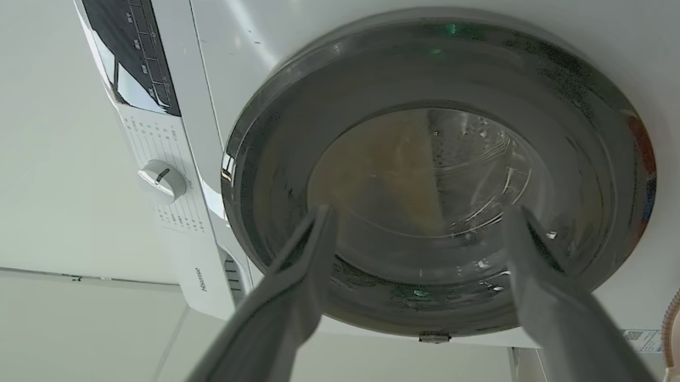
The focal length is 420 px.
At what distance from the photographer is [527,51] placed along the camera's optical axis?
323 mm

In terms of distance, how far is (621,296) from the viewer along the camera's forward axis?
559mm

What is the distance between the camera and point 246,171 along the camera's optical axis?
462 millimetres

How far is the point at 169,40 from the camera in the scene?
1.430 feet

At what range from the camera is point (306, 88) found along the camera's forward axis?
0.38m

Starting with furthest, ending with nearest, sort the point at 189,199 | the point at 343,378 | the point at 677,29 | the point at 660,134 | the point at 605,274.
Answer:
the point at 343,378
the point at 189,199
the point at 605,274
the point at 660,134
the point at 677,29

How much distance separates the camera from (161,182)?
0.54 meters

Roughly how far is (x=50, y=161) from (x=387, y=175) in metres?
1.18

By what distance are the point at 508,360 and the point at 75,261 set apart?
5.141 feet

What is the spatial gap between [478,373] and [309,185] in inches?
45.91

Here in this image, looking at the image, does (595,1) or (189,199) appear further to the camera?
(189,199)

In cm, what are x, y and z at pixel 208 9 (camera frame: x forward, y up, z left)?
(40.5, 16.5, 11.8)

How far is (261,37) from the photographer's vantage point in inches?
16.13

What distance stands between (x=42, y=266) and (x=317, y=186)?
1599 millimetres

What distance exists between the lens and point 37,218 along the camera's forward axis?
1.51 meters

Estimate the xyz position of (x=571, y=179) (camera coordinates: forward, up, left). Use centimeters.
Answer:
(41.8, 1.3, -24.7)

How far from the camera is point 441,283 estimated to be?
0.61 meters

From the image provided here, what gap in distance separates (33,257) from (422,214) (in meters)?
1.63

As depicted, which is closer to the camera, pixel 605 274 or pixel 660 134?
pixel 660 134

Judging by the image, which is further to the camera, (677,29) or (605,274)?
(605,274)

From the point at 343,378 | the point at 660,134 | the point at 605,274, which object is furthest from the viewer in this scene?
the point at 343,378

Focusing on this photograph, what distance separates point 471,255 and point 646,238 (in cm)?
23.2

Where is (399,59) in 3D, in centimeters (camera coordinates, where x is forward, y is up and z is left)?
(34.9, 11.0, -4.9)
